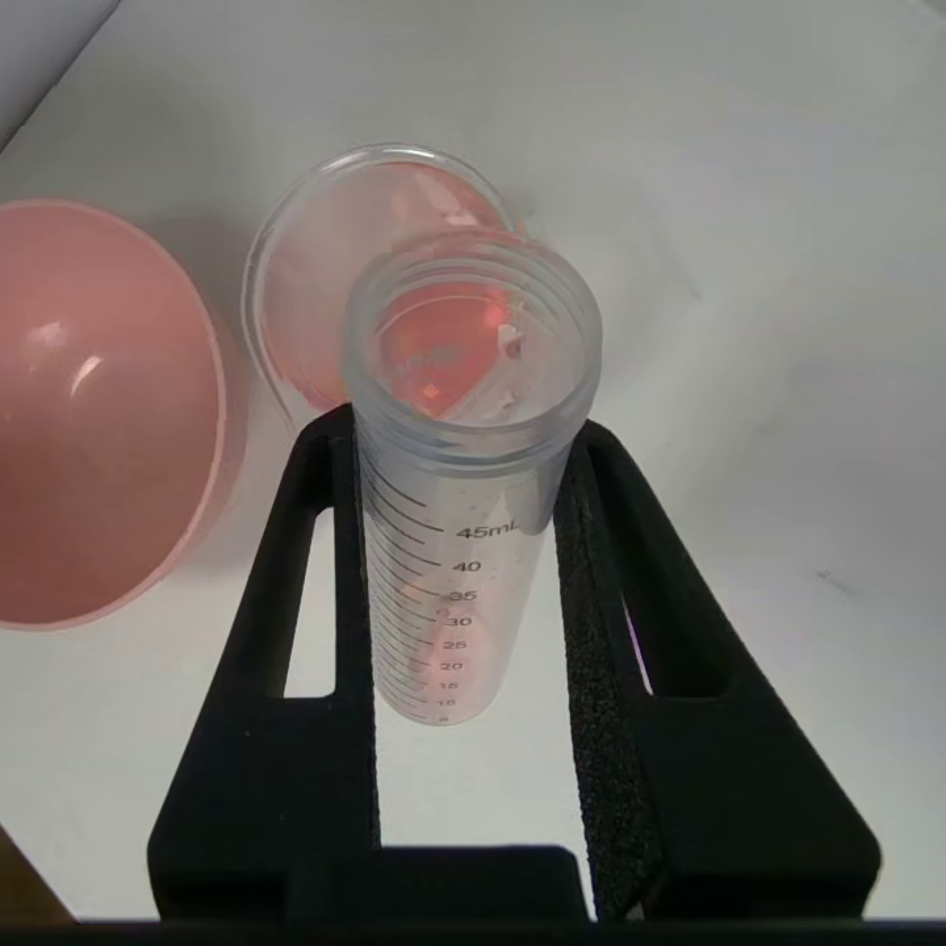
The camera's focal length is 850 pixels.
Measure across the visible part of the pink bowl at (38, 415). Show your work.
True size ~ 14.8 cm
Edges: (41, 201), (41, 628)
Size in the image = 628 - 201 = 427 px
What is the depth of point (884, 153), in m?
0.297
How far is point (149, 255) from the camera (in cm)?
28.8
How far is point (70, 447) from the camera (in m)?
0.362
